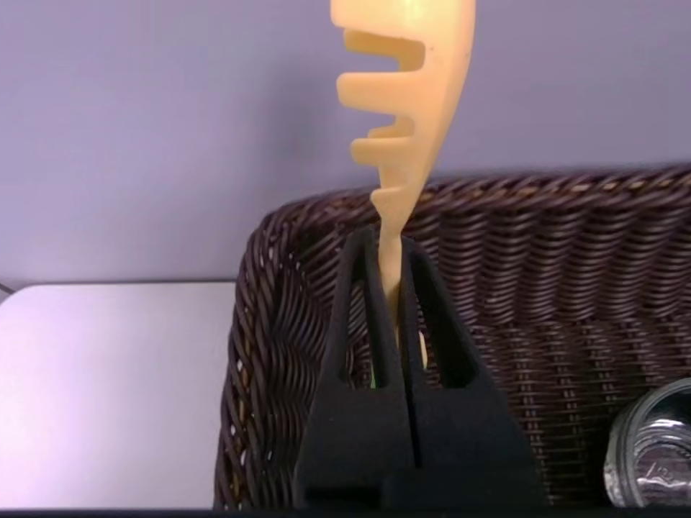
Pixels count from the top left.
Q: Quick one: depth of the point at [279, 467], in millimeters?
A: 172 millimeters
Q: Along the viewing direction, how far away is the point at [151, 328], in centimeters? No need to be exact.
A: 30 centimeters
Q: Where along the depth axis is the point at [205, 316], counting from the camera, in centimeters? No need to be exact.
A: 30 centimeters
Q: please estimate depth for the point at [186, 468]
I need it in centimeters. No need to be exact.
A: 25 centimeters
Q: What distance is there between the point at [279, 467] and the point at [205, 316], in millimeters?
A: 146 millimeters
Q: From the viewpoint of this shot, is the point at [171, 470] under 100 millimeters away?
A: nope
